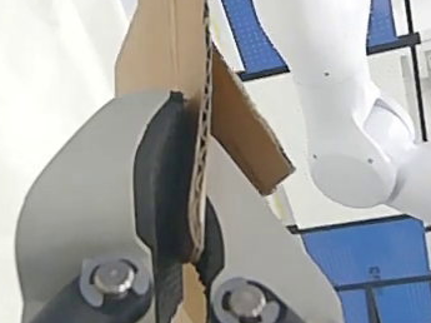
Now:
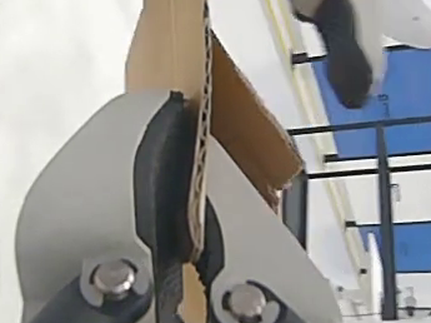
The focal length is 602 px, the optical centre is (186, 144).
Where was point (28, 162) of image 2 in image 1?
hidden
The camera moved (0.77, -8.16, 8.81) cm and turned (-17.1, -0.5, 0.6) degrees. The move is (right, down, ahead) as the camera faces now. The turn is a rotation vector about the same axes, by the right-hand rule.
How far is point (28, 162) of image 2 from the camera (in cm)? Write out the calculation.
Same point in image 1: hidden, so can't triangulate
Depth ≈ 42.4 cm
